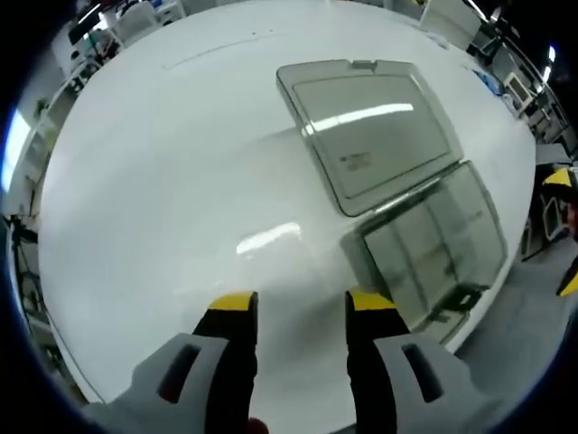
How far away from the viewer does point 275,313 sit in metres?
0.13

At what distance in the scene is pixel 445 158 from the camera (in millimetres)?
141

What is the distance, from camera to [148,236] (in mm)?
142

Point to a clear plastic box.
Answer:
(433, 249)

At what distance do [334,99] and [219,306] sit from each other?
155 mm

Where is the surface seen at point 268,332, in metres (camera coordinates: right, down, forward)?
(-0.022, 0.095, 0.127)

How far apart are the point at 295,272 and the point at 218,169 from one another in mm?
114

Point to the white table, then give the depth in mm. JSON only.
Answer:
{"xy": [163, 181], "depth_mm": 159}

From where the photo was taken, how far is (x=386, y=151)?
13.2 centimetres

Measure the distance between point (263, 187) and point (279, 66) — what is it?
0.20m

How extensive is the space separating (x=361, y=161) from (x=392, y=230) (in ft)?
0.23

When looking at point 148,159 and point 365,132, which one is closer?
point 365,132

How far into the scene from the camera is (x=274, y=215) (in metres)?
0.15

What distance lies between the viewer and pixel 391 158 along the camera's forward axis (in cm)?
13.2

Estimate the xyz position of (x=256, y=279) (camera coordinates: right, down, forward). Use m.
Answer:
(-0.031, 0.054, 0.139)

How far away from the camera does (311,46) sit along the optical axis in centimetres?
24.7

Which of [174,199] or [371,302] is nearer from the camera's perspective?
[371,302]

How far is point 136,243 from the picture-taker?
0.454ft

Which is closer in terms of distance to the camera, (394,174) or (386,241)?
(394,174)
